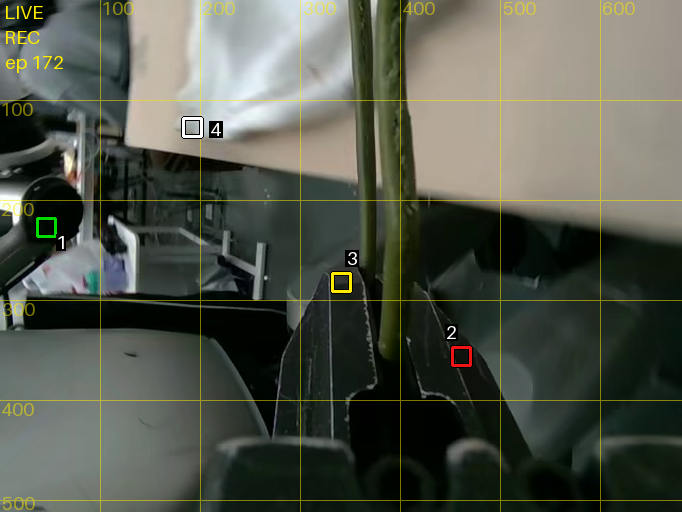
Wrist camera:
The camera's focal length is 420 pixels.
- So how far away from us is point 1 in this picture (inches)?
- 16.0 inches
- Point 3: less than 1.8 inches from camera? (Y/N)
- N
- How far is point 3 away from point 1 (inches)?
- 17.2 inches
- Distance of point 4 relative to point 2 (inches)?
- 15.2 inches
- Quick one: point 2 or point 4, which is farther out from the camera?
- Point 4
